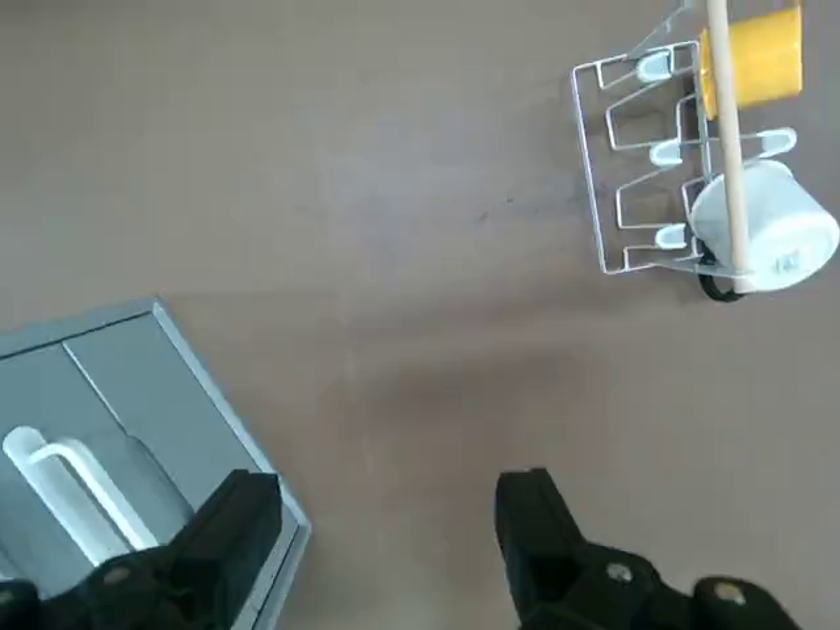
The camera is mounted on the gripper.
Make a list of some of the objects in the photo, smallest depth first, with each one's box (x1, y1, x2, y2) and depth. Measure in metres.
- white wire cup rack: [571, 0, 840, 301], 0.402 m
- yellow cup: [701, 5, 803, 119], 0.410 m
- white cup: [689, 160, 840, 291], 0.423 m
- gray box: [0, 299, 311, 630], 0.485 m

